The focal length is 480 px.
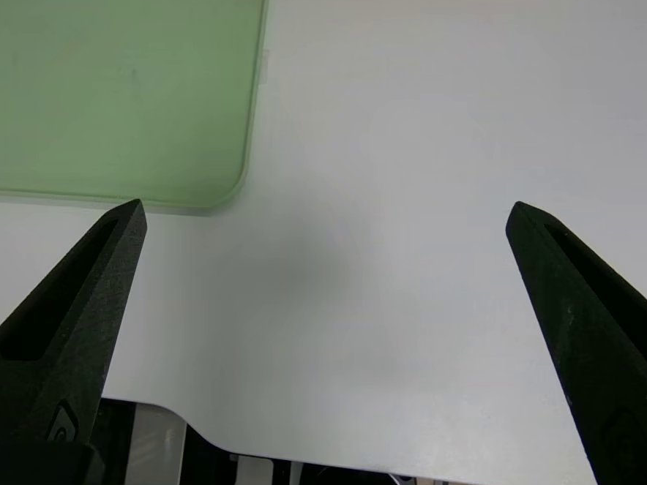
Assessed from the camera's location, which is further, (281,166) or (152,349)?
(281,166)

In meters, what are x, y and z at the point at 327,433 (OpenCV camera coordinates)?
(0.002, 0.129, 0.323)

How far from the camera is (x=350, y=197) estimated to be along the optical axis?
1.168 ft

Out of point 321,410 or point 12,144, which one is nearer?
point 321,410

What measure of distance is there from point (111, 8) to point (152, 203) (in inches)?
7.21

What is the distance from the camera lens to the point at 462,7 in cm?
38.5

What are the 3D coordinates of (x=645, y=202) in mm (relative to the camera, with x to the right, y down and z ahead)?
(225, -28, 350)

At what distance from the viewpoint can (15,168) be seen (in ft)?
1.197

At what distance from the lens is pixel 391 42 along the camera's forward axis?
0.381 metres

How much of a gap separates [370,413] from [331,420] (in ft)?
0.089

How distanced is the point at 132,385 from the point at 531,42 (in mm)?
396

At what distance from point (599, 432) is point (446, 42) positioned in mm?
353

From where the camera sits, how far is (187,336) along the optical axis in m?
0.338

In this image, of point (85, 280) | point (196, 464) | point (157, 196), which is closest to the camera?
point (85, 280)

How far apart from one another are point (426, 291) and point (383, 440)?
0.105 m

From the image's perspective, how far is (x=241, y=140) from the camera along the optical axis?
0.366m

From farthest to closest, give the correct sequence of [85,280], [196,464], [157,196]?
[157,196], [196,464], [85,280]

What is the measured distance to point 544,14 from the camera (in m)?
0.382

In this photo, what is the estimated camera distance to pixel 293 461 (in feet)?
1.063

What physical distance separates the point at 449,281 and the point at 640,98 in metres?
0.198

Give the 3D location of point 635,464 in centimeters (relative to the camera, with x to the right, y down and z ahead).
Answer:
(4.7, 3.4, 7.6)

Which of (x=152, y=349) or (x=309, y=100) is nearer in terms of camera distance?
(x=152, y=349)

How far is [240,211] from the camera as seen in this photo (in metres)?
0.355
